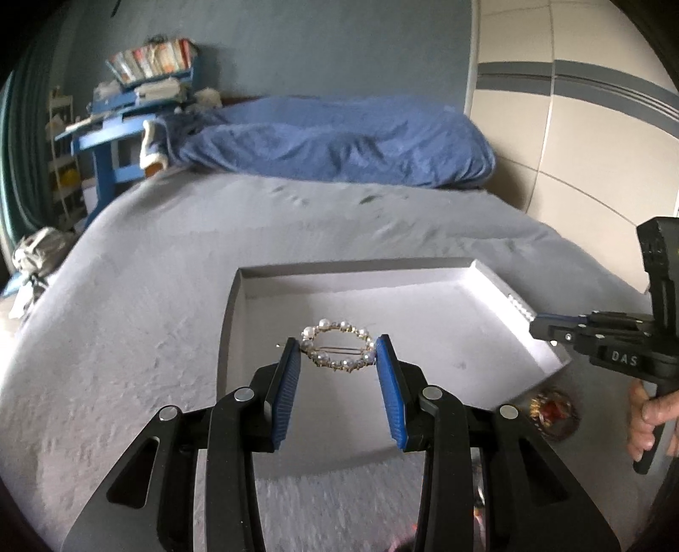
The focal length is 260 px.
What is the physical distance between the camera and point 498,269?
0.382 metres

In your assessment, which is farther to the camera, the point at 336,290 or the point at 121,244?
the point at 121,244

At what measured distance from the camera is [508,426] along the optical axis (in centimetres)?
5.5

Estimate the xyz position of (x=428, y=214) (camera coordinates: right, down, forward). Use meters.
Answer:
(0.210, -0.157, 0.582)

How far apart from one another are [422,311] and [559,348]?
0.525ft

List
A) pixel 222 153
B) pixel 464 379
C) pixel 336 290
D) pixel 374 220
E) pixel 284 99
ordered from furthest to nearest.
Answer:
pixel 284 99, pixel 222 153, pixel 374 220, pixel 336 290, pixel 464 379

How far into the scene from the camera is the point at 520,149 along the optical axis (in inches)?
46.81

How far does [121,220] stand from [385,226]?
0.530 m

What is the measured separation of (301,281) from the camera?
0.269 meters

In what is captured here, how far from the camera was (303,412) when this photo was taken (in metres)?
0.164

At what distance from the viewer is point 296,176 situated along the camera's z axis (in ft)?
2.729

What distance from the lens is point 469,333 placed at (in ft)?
0.806

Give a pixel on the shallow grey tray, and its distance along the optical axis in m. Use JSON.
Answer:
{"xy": [228, 322], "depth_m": 0.188}

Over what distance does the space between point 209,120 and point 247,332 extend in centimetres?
109.8

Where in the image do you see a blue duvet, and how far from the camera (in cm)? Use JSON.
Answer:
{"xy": [339, 139], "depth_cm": 83.9}

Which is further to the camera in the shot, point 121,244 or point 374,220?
point 374,220

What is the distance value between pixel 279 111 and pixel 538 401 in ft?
3.970

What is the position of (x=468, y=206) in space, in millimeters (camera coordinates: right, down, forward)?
(399, -231, 721)

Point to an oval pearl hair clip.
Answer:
(338, 346)

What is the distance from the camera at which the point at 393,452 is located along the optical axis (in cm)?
14.4
